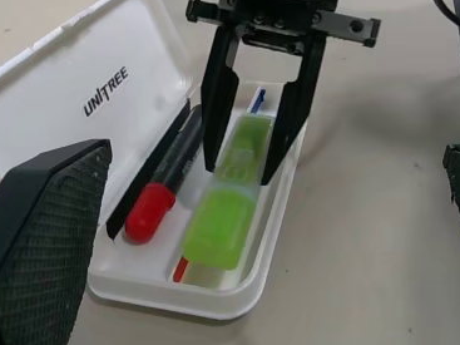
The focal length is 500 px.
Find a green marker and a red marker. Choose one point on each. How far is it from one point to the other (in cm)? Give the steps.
Green marker: pixel (216, 233), depth ≈ 21.6 cm
Red marker: pixel (158, 198), depth ≈ 23.1 cm
Difference in the image plane ≈ 3.1 cm
Depth difference = 23.1 - 21.6 = 1.5 cm
Total distance = √(difference in the image plane² + depth difference²) = √(3.1² + 1.5²) = 3.4 cm
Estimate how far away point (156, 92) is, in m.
0.284
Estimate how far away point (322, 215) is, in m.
0.240
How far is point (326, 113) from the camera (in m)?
0.320
